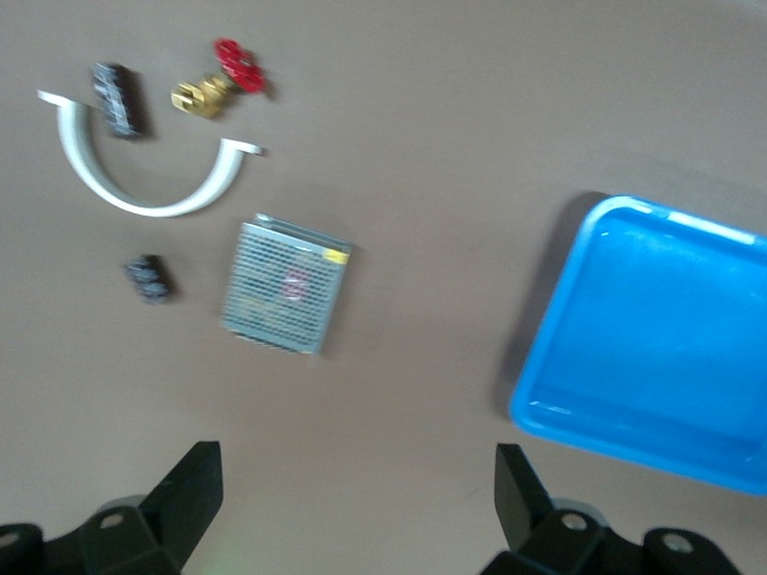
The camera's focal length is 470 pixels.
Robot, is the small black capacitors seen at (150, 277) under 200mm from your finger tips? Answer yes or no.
no
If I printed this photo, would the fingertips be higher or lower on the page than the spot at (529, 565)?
higher
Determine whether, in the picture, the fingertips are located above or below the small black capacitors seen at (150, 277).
below
